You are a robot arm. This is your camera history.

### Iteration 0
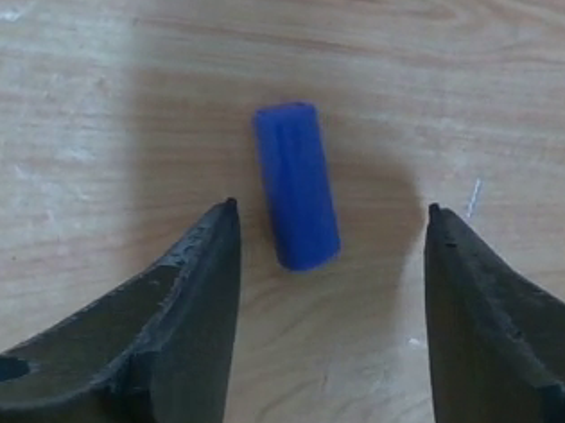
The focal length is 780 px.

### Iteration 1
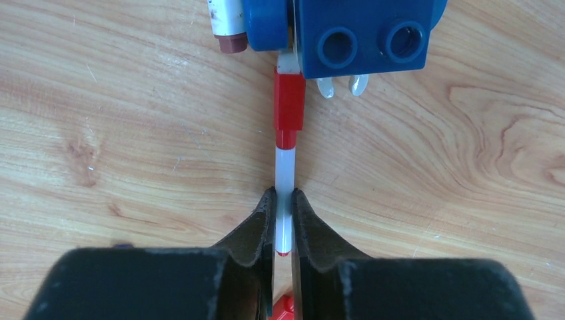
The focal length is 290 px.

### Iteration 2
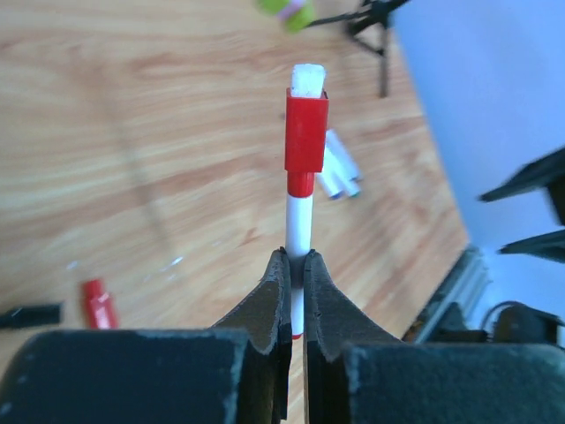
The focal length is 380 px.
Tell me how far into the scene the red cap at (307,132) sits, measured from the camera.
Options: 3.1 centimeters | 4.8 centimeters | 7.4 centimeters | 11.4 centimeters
11.4 centimeters
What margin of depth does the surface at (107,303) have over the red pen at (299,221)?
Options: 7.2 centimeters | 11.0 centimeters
11.0 centimeters
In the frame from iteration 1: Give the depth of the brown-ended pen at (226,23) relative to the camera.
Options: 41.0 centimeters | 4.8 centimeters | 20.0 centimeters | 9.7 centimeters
9.7 centimeters
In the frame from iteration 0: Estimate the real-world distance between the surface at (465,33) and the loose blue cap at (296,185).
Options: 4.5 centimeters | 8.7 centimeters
4.5 centimeters
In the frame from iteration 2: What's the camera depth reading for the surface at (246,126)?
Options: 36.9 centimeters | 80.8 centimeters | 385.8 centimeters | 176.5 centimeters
36.9 centimeters
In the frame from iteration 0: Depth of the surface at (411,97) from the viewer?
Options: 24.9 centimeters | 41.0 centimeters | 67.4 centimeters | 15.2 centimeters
15.2 centimeters
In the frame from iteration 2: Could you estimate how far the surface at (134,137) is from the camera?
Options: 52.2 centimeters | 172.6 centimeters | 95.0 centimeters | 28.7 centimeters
28.7 centimeters
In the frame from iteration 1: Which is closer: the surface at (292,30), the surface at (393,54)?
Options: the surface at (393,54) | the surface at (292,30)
the surface at (393,54)
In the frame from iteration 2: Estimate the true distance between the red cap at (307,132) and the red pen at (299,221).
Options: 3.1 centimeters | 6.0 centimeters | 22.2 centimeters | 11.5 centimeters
3.1 centimeters
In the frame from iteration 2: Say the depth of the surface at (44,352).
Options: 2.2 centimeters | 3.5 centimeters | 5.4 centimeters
3.5 centimeters
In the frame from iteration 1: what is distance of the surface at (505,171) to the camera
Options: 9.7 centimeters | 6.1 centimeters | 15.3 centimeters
15.3 centimeters
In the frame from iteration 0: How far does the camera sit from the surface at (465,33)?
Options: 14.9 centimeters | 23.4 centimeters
14.9 centimeters
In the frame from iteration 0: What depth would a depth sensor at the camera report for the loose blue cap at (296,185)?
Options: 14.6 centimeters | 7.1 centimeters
14.6 centimeters
